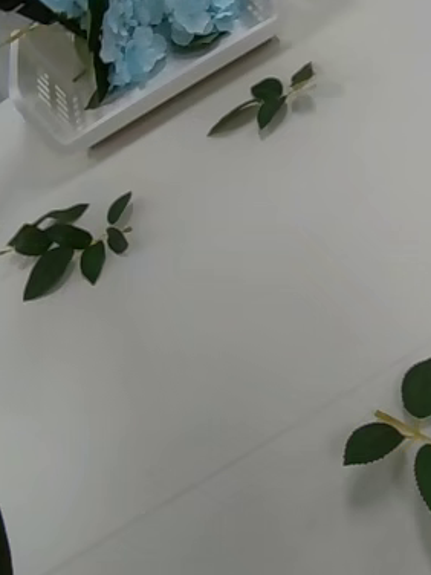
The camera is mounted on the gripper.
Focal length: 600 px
Measured from the camera, pixel x=384, y=87 is 60.7 cm away.
The depth of pixel x=286, y=20 minus the depth of pixel x=382, y=523 comes out to 42.6 cm.
In camera coordinates, pixel x=45, y=94 has a depth of 84.7 cm.
